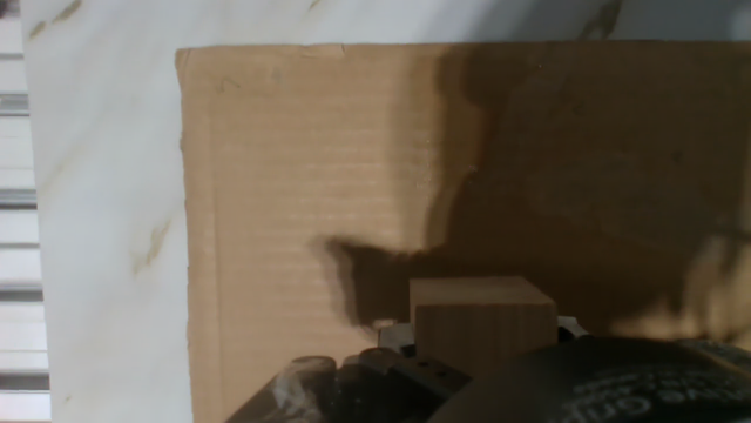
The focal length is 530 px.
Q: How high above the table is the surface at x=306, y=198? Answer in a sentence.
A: It's 0.0 centimetres up.
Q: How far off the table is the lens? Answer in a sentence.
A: The camera is at 25.3 centimetres.
